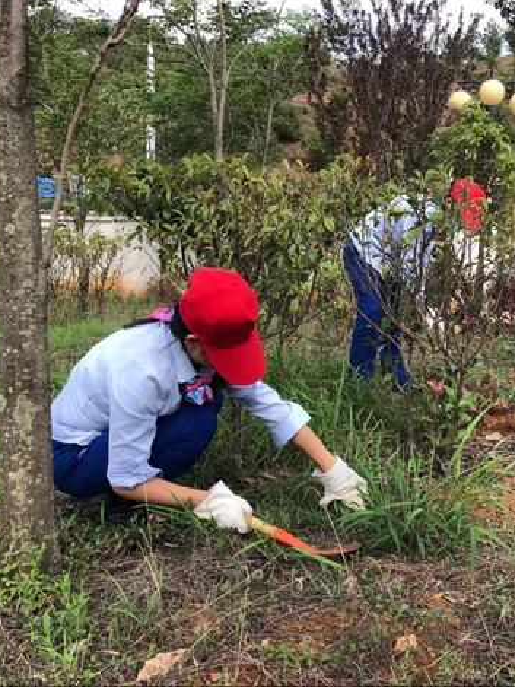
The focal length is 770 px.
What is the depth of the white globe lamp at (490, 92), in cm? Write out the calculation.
Edge pixels: (492, 79), (492, 106)
Real size ~ 27.2 cm
Size in pixels = 106 - 79 = 27 px
Distance from the camera = focal length * real size / size in pixels = 770 * 27.2 / 27 = 775.7 cm
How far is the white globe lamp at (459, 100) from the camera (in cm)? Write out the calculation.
Edge pixels: (447, 100), (472, 100)
Real size ~ 24.2 cm
Size in pixels = 472 - 447 = 25 px
Distance from the camera = focal length * real size / size in pixels = 770 * 24.2 / 25 = 745.4 cm
